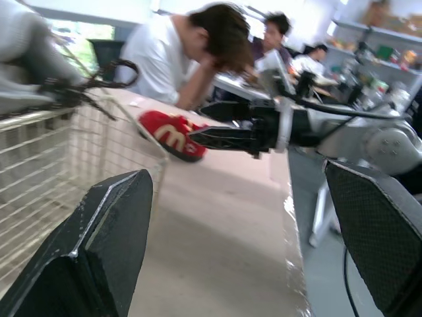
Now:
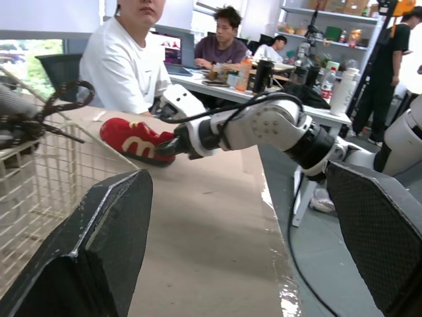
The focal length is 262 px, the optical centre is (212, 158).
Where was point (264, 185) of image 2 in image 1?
[288, 195]
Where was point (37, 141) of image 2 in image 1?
[74, 109]
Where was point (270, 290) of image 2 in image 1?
[280, 303]
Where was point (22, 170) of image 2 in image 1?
[57, 134]
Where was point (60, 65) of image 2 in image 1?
[109, 50]
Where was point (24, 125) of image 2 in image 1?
[65, 92]
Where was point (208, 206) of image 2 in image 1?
[228, 205]
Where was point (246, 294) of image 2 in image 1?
[255, 301]
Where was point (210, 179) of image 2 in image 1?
[234, 180]
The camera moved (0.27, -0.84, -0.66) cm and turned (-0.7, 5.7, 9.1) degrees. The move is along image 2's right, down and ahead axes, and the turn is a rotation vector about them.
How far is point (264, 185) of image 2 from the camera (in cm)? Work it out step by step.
Match in image 1: (288, 195)
Lens distortion: small
Corrected for the turn = (288, 195) rotated by (0.7, -5.7, -9.1) degrees = (265, 181)
Disparity in y = 181 - 185 = -4 px, too small to triangulate
Estimated depth ≈ 46.0 cm
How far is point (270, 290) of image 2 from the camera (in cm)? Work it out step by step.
Match in image 1: (280, 303)
Lens distortion: small
Corrected for the turn = (280, 303) rotated by (0.7, -5.7, -9.1) degrees = (274, 285)
Disparity in y = 285 - 290 = -5 px, too small to triangulate
Estimated depth ≈ 26.8 cm
